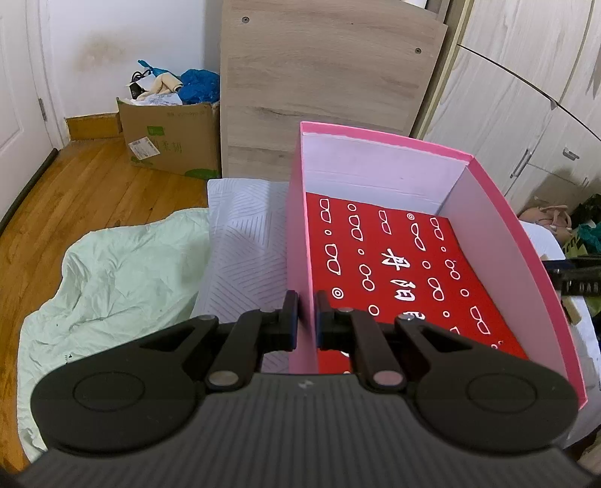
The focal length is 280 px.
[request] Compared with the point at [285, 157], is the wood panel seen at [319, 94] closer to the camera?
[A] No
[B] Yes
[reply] B
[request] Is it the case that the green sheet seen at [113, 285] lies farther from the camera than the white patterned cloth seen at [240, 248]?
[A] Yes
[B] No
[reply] A
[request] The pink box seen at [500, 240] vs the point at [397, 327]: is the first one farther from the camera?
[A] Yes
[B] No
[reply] A
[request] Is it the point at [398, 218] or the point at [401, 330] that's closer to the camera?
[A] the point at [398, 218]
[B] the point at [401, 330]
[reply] B
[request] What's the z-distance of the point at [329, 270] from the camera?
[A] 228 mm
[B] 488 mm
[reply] A
